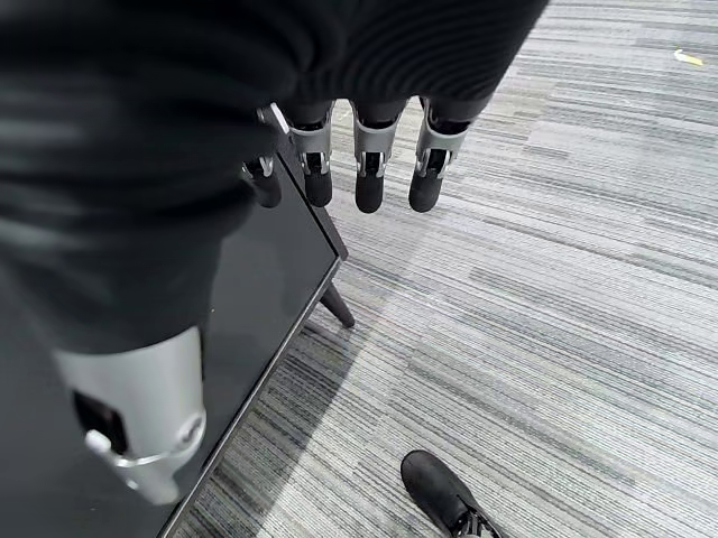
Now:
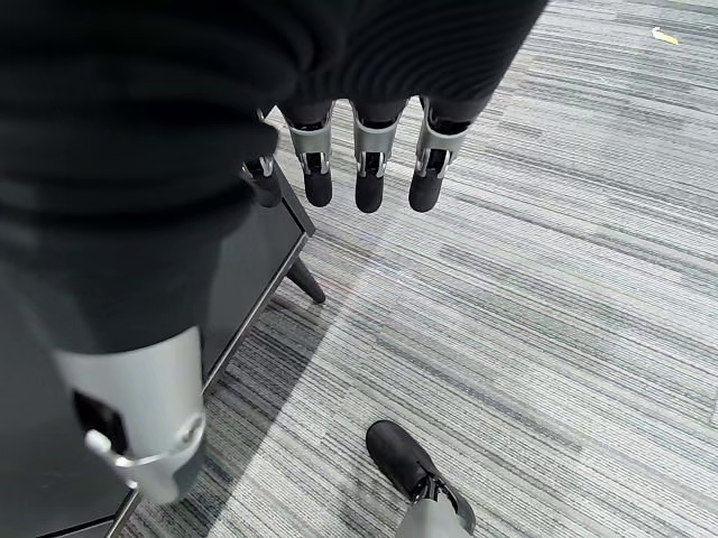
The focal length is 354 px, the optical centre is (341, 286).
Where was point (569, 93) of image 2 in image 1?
[594, 116]
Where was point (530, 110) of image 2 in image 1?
[555, 134]
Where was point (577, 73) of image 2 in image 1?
[600, 97]
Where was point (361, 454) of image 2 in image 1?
[396, 486]
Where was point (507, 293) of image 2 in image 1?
[544, 316]
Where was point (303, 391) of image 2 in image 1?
[334, 418]
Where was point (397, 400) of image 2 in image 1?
[432, 429]
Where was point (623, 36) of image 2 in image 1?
[645, 59]
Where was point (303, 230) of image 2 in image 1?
[337, 255]
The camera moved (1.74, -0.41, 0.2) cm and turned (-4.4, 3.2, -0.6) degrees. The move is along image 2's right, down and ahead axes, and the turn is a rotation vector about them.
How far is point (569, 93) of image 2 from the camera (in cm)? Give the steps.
Match in image 1: (594, 116)
Lens distortion: small
With the camera's turn undone = (594, 116) rotated by (4.4, -3.2, 0.6) degrees = (576, 91)
Shift in x = 576 - 569 = 7 px, too small to triangulate
Estimated depth: about 75.1 cm
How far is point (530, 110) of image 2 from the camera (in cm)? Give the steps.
Match in image 1: (555, 134)
Lens distortion: small
With the camera's turn undone = (555, 134) rotated by (4.4, -3.2, 0.6) degrees = (538, 108)
Shift in x = 538 - 530 = 8 px, too small to triangulate
Estimated depth: about 75.7 cm
